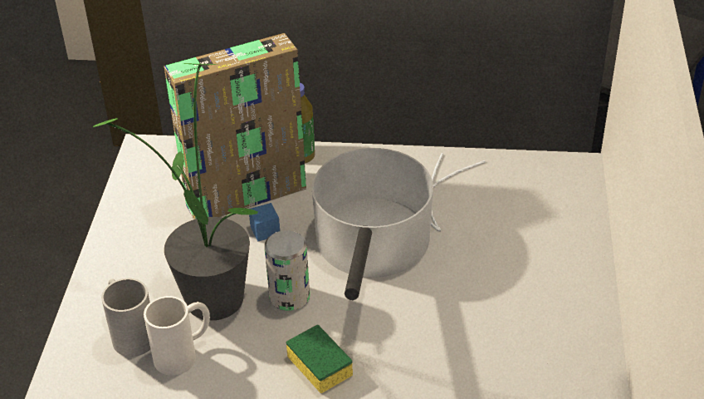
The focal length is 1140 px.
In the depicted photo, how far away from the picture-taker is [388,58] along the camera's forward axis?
2.32 meters

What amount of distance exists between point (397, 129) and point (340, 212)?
487 millimetres

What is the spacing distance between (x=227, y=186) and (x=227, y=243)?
0.21 meters

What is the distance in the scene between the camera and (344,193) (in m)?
2.00

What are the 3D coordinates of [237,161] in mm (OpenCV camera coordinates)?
(-195, -64, 1940)

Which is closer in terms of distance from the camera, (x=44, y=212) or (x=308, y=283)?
(x=308, y=283)

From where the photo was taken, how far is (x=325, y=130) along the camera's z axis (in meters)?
2.46

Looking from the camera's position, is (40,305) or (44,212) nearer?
(40,305)

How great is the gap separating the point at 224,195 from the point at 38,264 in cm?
132.1

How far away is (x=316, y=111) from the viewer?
2.43 m

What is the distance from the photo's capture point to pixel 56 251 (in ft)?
10.36

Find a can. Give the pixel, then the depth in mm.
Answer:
(287, 270), 1765 mm

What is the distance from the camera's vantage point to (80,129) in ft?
11.70

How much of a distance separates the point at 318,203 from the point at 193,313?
28.7 cm

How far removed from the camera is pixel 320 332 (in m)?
1.75

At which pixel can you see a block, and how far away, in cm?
[264, 222], 192.9 cm

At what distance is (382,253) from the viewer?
184.7cm

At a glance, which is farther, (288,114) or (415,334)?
(288,114)

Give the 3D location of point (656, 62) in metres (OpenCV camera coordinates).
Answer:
(0.424, -0.190, 1.590)
